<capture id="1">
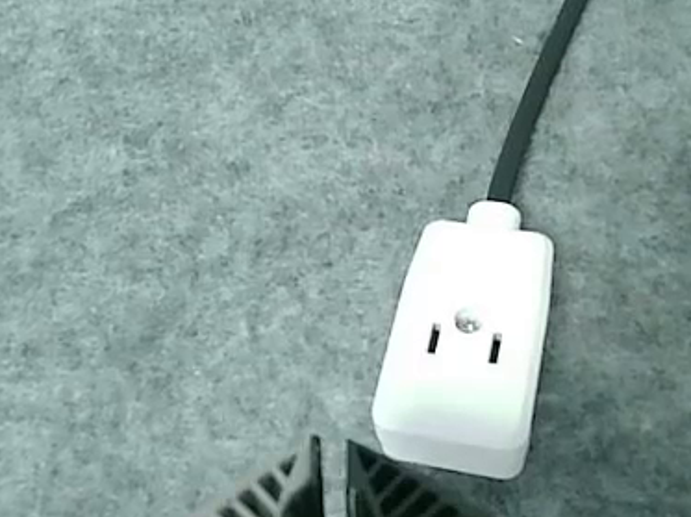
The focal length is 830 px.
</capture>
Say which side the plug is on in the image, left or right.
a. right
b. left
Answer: a
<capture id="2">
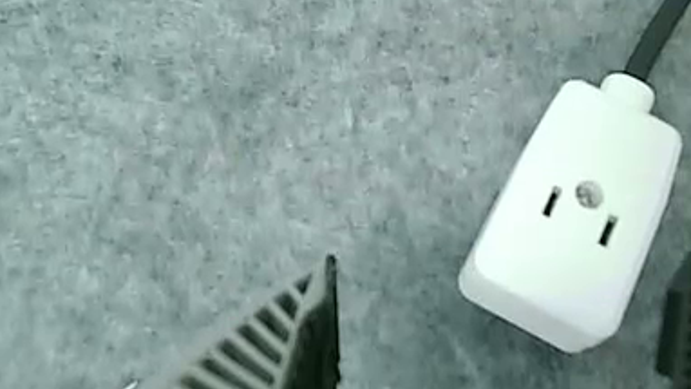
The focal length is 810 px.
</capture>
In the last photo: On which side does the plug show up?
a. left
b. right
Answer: b
